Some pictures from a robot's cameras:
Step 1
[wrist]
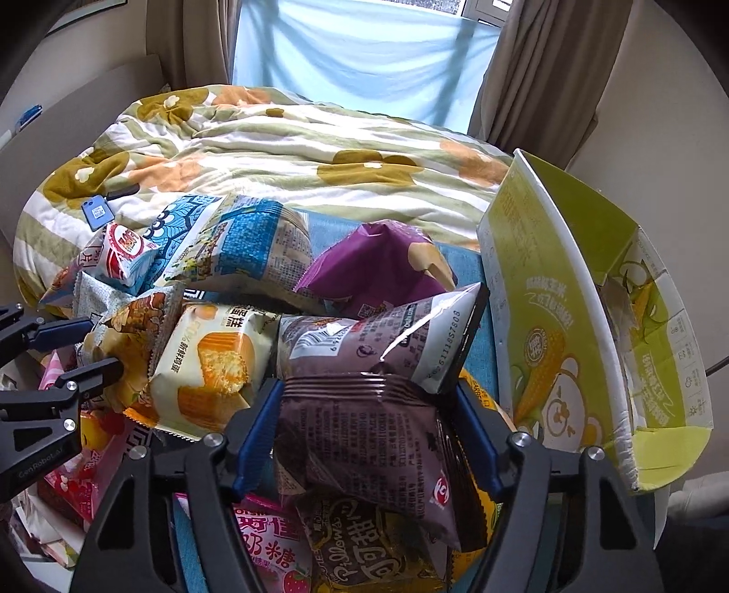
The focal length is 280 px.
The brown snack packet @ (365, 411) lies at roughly 0.094m from the camera.
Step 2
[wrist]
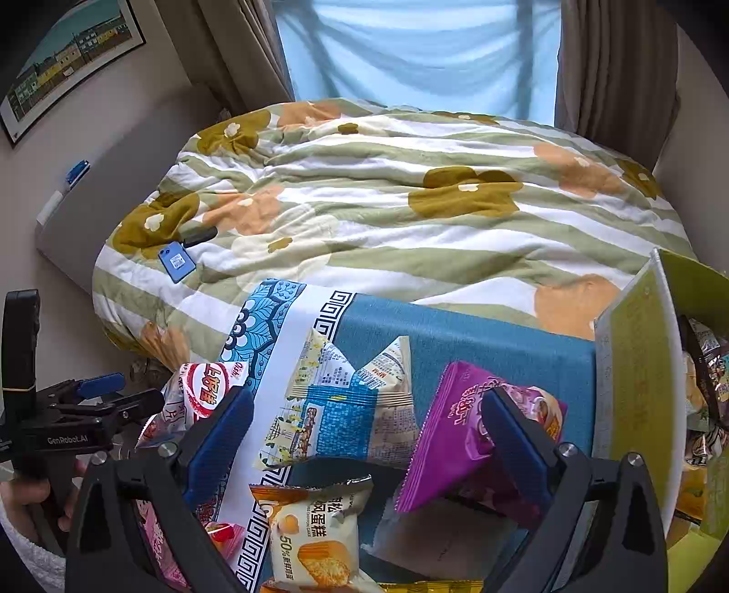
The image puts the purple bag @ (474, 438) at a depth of 0.132m.
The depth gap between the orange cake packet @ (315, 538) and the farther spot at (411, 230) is 0.405m.
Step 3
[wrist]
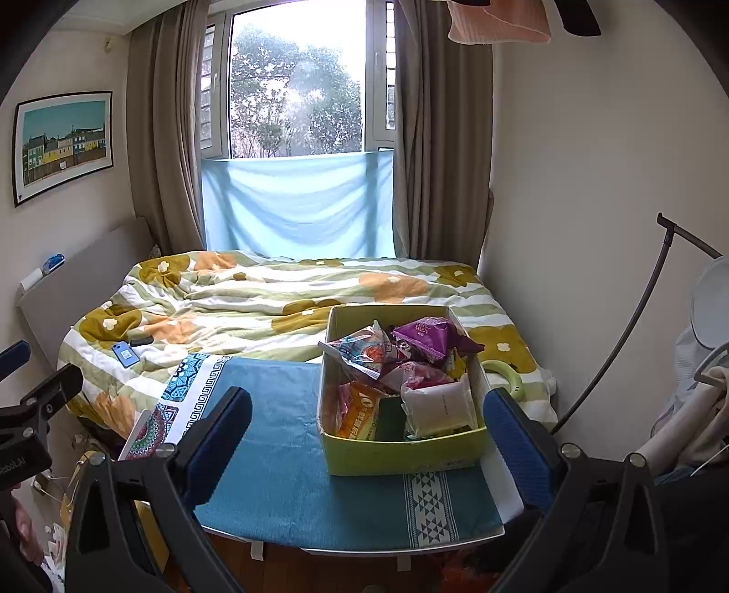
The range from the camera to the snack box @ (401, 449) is 0.321m.
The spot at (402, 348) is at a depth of 0.464m.
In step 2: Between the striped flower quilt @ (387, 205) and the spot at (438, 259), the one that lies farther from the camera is the striped flower quilt @ (387, 205).
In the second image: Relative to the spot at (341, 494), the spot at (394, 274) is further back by 0.319m.
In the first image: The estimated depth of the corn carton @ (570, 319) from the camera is 0.130m.
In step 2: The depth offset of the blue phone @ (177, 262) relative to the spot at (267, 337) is 0.342m.
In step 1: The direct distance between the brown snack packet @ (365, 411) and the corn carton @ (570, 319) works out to 0.127m.
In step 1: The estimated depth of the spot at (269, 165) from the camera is 0.634m.
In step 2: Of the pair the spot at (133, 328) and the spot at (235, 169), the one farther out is the spot at (235, 169).
